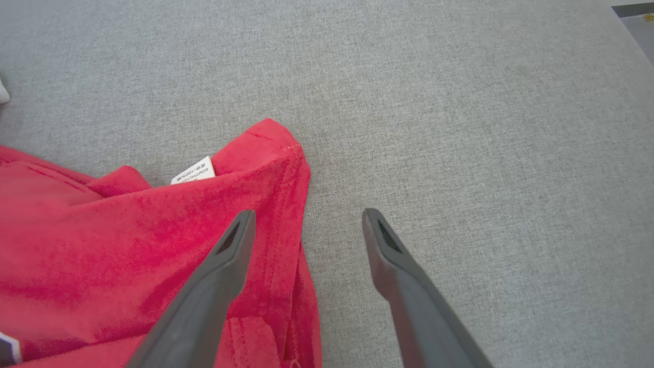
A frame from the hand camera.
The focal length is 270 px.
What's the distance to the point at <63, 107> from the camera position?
18.8 cm
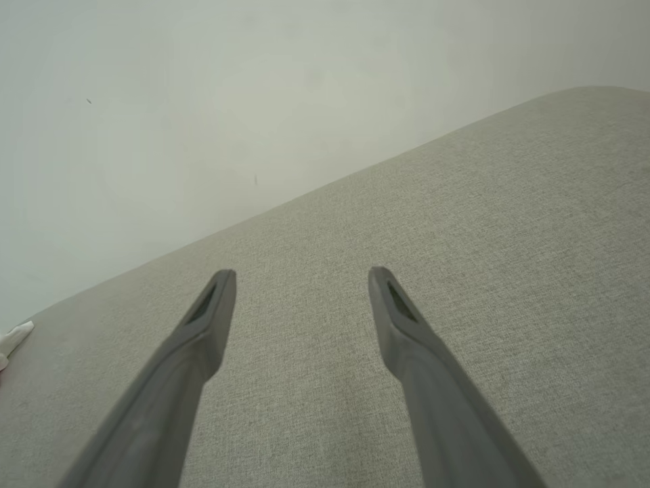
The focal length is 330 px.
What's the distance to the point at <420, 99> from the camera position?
59.8 cm
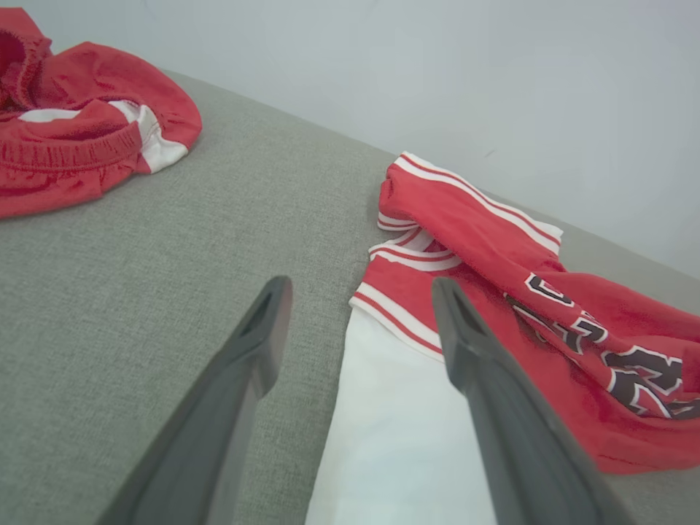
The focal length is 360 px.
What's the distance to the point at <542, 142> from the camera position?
60.9 cm
